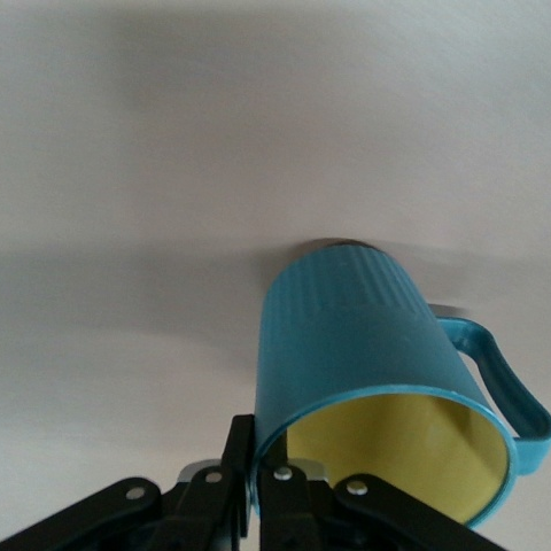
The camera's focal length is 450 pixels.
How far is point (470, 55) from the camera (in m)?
0.165
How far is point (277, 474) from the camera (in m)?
0.117
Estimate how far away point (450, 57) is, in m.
0.166
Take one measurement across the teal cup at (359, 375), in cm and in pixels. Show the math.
Real size ~ 11.1 cm
Endpoints: (259, 358), (542, 406)
Size in the image = sqrt((542 - 259)**2 + (406 - 358)**2) = 287 px
